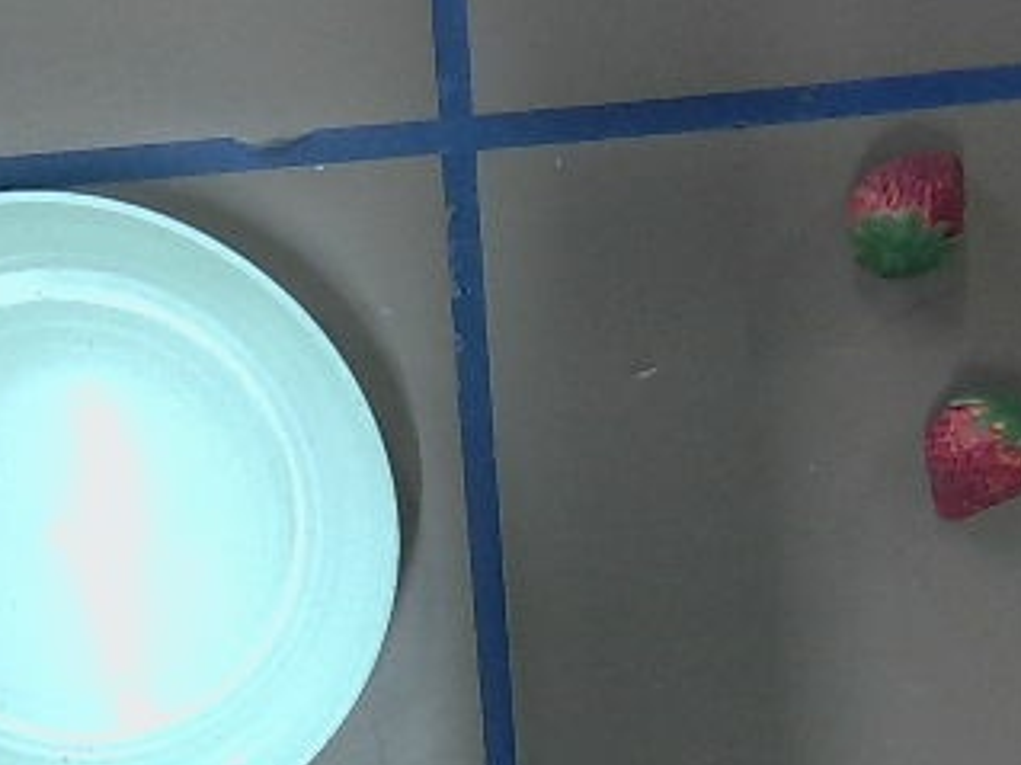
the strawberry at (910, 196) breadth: 0.029 meters
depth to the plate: 0.446 meters
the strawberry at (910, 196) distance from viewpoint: 0.402 meters
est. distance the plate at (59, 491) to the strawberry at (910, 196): 0.255 meters
